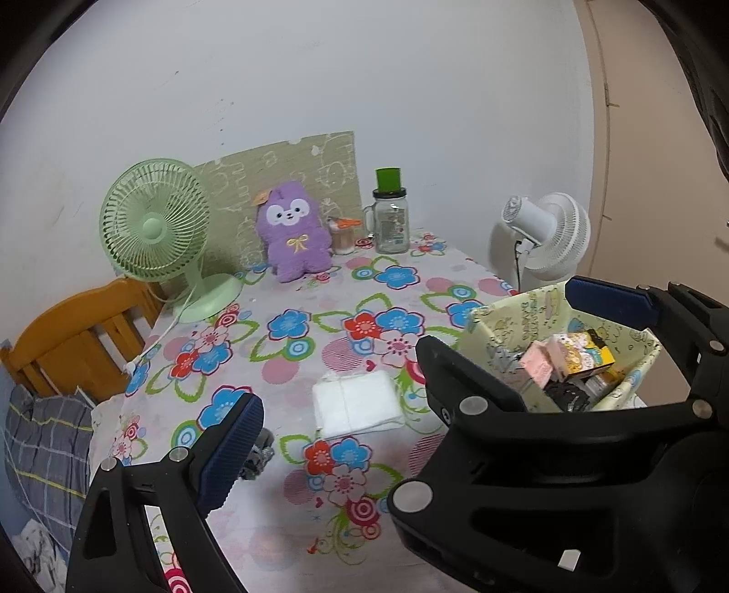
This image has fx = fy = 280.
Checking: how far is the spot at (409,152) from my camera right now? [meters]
0.624 meters
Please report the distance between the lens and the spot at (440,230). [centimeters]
77.8 centimeters
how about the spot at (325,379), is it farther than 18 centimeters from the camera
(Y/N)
Y
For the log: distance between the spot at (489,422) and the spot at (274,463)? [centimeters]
26.0 centimeters
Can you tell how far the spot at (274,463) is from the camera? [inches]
9.8 inches
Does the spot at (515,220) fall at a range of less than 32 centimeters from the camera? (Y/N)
N
